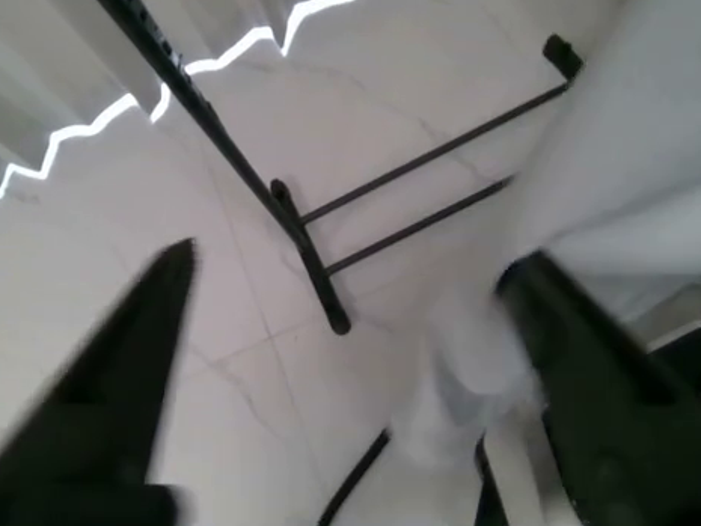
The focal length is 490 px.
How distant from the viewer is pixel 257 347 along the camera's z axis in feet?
3.495

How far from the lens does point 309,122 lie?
1.245m

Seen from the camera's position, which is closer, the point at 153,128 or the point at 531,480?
the point at 531,480

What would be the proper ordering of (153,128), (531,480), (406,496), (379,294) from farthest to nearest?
(153,128) → (379,294) → (406,496) → (531,480)

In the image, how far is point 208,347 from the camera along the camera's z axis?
1084mm

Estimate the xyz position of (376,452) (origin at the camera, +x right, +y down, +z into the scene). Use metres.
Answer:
(0.046, 0.363, 0.941)

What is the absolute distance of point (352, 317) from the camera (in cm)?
105.8

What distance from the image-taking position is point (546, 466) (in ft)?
2.219

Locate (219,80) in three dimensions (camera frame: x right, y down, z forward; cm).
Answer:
(-36.9, -51.1, 134.2)

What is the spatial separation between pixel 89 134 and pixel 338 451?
1.113 m

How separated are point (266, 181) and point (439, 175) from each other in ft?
1.364

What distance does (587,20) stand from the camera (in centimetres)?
122.0

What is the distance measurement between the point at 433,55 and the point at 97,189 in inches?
37.69

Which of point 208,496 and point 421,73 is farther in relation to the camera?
point 421,73

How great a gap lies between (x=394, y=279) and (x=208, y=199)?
1.691ft

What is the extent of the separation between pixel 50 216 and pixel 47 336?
34.9 centimetres

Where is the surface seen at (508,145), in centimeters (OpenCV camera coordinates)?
(35.0, -26.4, 113.5)

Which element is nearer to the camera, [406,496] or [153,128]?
[406,496]

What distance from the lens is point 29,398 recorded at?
107.3 cm

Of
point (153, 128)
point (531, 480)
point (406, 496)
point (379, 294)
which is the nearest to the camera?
point (531, 480)

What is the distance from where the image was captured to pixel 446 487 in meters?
0.907

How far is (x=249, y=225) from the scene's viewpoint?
1175 millimetres

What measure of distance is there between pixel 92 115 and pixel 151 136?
204 millimetres
